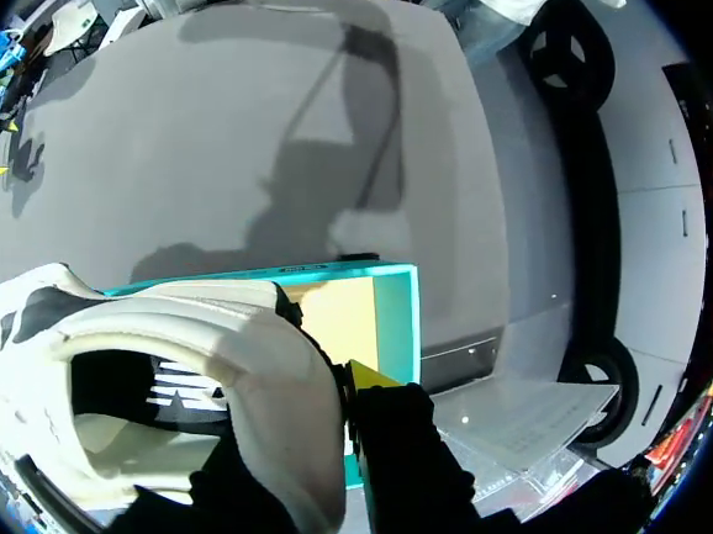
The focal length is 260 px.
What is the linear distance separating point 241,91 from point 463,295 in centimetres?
51.8

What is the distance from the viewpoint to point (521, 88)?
138.4 cm

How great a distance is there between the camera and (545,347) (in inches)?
59.98

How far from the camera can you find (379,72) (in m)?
0.379

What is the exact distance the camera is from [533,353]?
1481 millimetres

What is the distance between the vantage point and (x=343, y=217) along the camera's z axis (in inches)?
14.97

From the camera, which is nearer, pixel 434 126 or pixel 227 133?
pixel 227 133

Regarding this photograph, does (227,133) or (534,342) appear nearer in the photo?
(227,133)

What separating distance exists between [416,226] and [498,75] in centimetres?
190.8

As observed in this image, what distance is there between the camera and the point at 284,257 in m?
0.364

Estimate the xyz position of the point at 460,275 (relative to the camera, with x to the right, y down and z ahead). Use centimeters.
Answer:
(18.2, 1.5, 43.2)

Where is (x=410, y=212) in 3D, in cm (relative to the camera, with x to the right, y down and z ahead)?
(8.6, -8.6, 40.3)

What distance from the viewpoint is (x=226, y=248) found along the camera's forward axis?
344mm

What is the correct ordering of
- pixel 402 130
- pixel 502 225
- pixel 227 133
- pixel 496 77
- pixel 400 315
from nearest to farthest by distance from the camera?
pixel 400 315, pixel 227 133, pixel 402 130, pixel 502 225, pixel 496 77

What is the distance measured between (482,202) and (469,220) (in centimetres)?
5.1

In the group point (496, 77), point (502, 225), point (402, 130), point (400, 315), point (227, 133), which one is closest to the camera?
point (400, 315)

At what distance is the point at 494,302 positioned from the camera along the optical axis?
0.456 meters

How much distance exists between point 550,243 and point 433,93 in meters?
1.619

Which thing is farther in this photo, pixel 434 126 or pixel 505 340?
pixel 505 340

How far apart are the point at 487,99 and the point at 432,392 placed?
5.701 ft

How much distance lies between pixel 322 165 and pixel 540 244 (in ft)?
5.469

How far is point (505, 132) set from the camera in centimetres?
132.4

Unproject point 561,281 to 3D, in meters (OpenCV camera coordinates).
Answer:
(1.557, 0.111, 1.522)
